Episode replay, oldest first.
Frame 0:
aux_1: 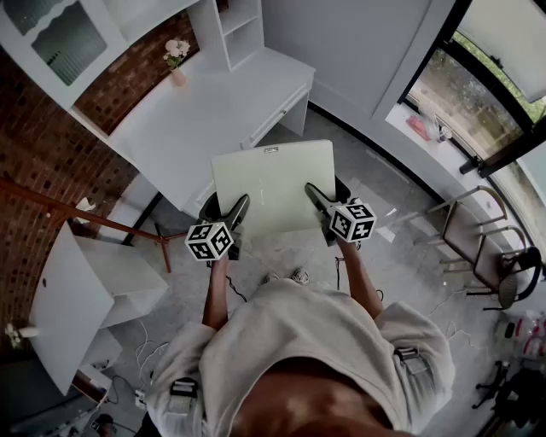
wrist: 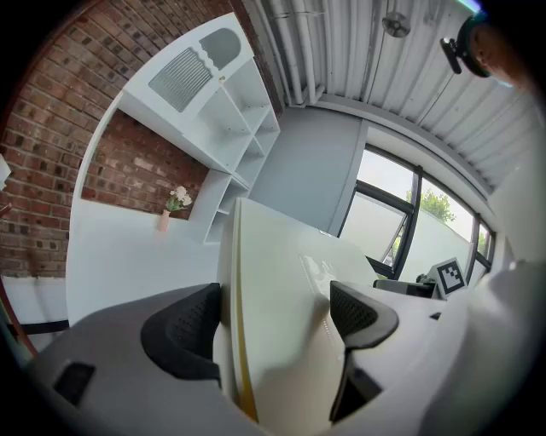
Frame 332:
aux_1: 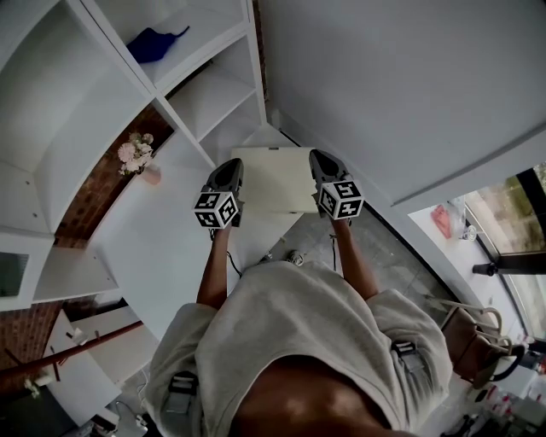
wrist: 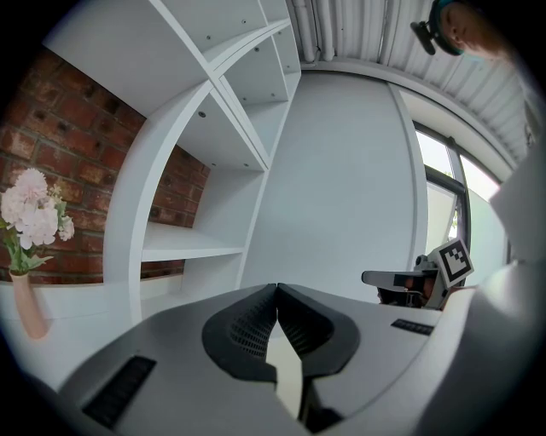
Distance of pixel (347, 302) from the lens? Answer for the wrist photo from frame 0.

7.9 centimeters or so.

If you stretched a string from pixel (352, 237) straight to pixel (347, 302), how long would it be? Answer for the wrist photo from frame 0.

They're about 171.4 centimeters apart.

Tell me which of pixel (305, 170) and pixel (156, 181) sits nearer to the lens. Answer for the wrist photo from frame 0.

Pixel (156, 181) is nearer.

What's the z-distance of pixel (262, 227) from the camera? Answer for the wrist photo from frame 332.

It's 72.1 centimeters away.

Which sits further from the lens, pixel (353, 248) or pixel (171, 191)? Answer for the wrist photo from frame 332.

Pixel (353, 248) is farther.

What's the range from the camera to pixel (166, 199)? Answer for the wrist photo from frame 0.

Its depth is about 72.4 centimeters.

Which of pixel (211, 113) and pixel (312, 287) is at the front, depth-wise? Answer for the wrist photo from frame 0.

Pixel (312, 287), I think.

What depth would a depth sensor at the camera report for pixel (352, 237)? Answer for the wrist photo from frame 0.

Roughly 150.1 centimeters.

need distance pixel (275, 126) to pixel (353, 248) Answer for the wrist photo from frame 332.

Roughly 63.5 centimeters.

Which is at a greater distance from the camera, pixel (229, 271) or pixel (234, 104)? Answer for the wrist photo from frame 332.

Pixel (229, 271) is more distant.

